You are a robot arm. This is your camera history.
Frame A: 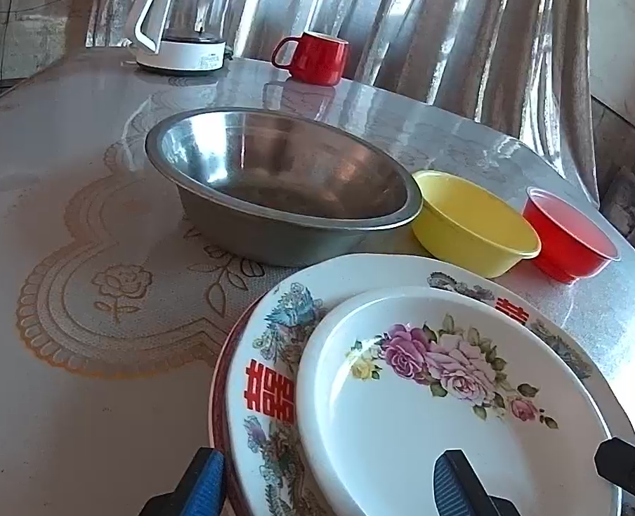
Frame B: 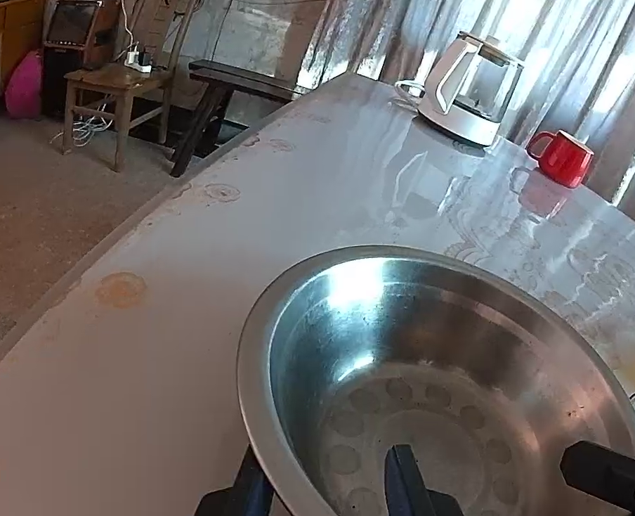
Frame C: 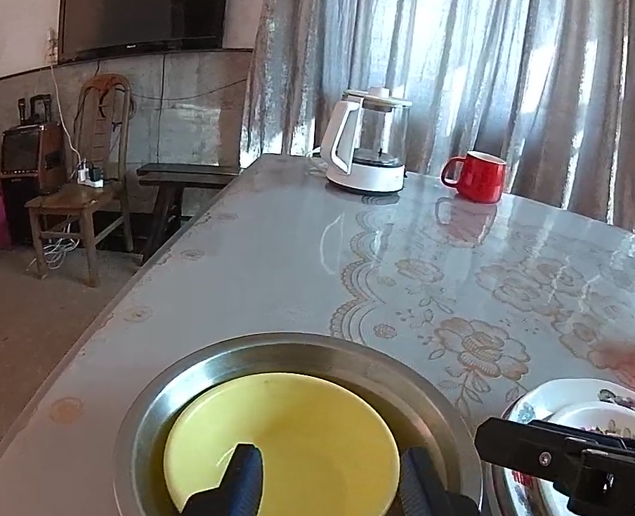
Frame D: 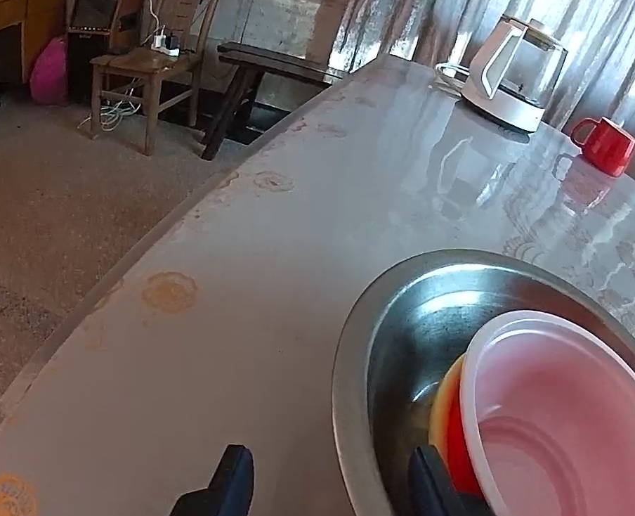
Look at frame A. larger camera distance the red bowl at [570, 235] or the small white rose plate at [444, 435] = The red bowl
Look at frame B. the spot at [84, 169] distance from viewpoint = 171.3 centimetres
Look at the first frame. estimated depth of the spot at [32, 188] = 26.0 centimetres
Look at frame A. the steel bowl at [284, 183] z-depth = 30.7 centimetres
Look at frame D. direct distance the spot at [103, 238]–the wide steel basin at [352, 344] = 140.9 centimetres
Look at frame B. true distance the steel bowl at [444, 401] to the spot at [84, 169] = 194.1 centimetres
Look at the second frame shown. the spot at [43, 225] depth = 136.7 centimetres
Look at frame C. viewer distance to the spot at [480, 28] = 158.9 centimetres
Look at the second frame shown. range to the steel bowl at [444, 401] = 18.7 centimetres
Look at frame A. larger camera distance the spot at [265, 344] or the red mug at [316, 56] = The red mug at [316, 56]
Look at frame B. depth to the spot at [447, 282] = 19.8 centimetres
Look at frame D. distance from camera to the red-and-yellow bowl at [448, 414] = 11.1 centimetres
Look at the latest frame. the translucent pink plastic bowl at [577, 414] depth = 14.2 centimetres
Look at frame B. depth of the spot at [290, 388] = 14.7 centimetres
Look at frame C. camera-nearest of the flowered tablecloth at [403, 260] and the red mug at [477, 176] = The flowered tablecloth
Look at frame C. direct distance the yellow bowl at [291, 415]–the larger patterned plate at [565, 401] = 18.7 centimetres
